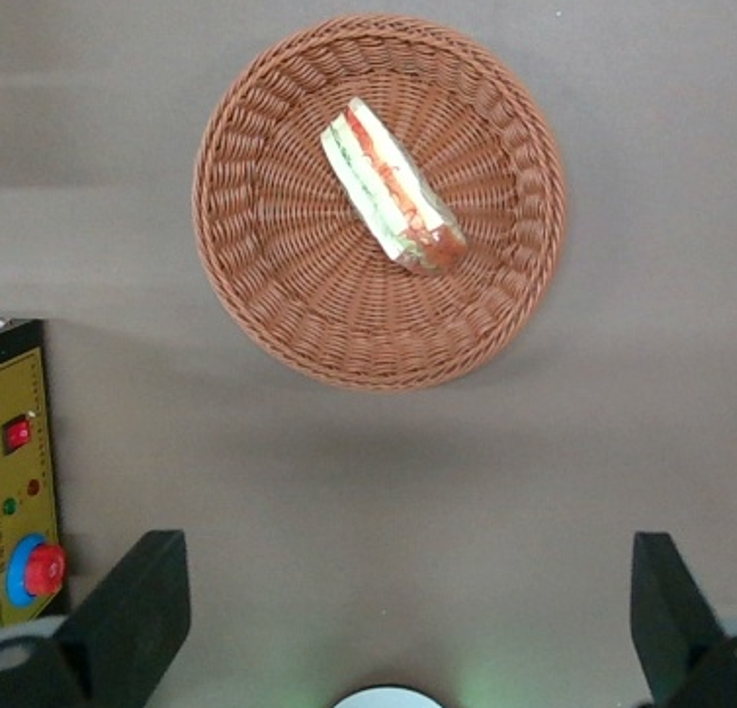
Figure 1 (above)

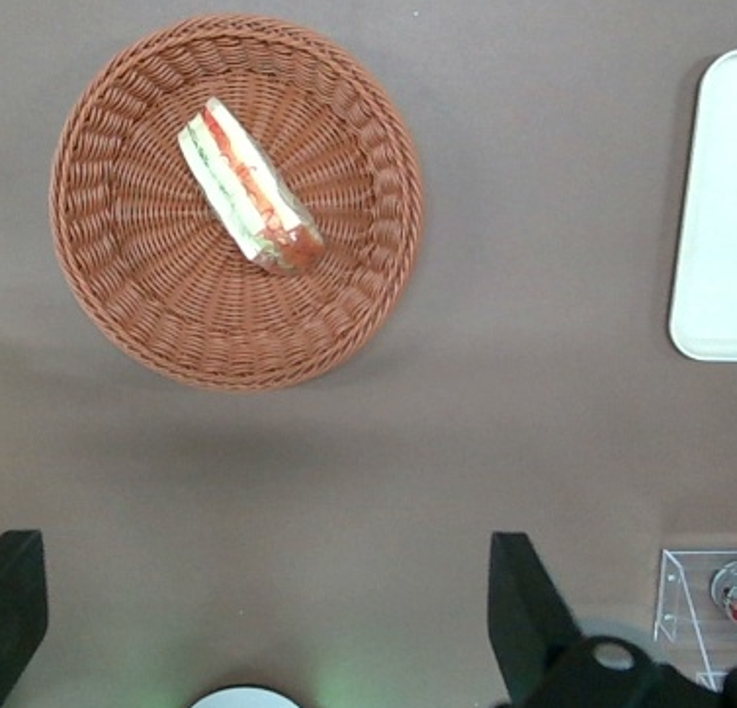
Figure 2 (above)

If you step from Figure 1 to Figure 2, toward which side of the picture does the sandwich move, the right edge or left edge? Left edge.
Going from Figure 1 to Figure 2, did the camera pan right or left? Right.
